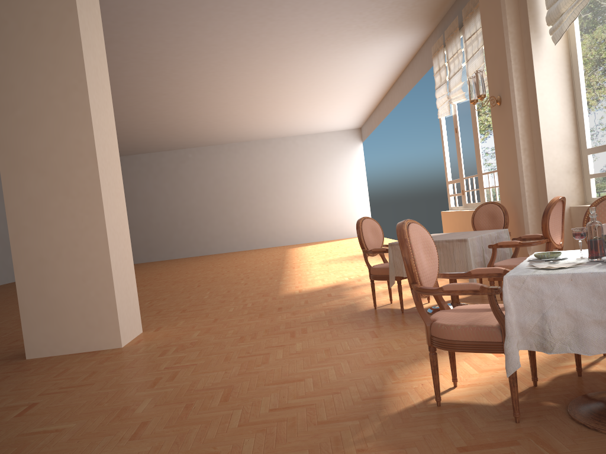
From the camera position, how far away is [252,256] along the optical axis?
1548 centimetres

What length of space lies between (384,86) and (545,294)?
11820mm

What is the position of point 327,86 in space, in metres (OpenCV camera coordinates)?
(0.58, -3.49, 12.46)

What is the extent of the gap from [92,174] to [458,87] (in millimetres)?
5498

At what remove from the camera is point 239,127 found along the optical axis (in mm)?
16458

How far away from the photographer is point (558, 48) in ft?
16.1

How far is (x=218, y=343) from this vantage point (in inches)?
180

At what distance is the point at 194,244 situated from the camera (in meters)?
19.5

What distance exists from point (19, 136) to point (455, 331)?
429 cm

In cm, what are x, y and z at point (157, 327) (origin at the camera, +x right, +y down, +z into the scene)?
(-158, 102, 569)

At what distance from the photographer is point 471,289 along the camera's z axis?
7.67 ft

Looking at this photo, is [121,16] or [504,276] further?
[121,16]

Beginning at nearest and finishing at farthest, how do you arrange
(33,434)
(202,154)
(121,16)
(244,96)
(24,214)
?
(33,434) → (24,214) → (121,16) → (244,96) → (202,154)

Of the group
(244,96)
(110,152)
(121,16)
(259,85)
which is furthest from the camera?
(244,96)

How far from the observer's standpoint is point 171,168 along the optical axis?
19372 millimetres

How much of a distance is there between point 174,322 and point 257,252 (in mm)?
11341

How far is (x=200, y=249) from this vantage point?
63.9 ft

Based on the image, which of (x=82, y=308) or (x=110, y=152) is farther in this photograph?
(x=110, y=152)

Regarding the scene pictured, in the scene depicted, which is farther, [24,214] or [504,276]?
[24,214]

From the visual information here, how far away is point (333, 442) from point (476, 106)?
624 centimetres

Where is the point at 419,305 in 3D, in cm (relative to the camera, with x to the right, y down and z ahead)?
(58, 36, 259)

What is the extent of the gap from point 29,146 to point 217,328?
8.01ft

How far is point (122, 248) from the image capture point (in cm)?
521
